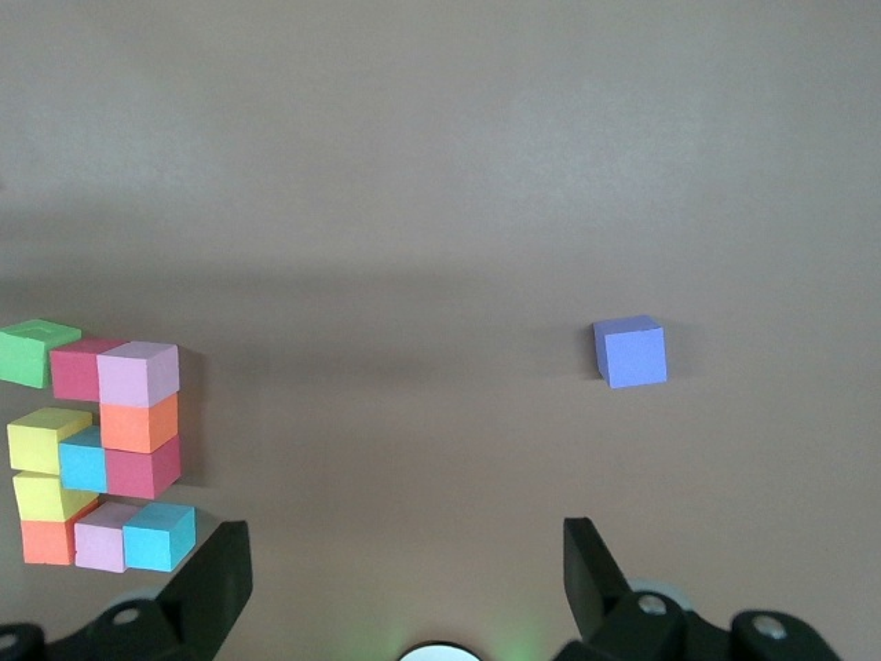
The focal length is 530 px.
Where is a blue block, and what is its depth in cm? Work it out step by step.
Location: (631, 354)
Endpoints: (598, 356), (664, 347)
Apparent span = sqrt((664 - 598)^2 + (356 - 347)^2) = 67 px
Actual span ≈ 6.6 cm
Distance = focal length * actual span / apparent span = 530 * 6.6 / 67 = 52.2 cm
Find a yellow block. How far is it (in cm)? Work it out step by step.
Location: (37, 433)
Endpoints: (43, 473), (51, 407)
Apparent span = sqrt((51 - 43)^2 + (473 - 407)^2) = 66 px
Actual span ≈ 8.5 cm
Distance = focal length * actual span / apparent span = 530 * 8.5 / 66 = 68.3 cm
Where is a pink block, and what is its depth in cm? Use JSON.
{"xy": [135, 475], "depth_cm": 63.7}
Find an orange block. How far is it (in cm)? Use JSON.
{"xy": [130, 427], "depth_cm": 62.0}
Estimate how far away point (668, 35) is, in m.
0.536
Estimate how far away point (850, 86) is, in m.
0.532
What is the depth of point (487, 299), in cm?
61.1
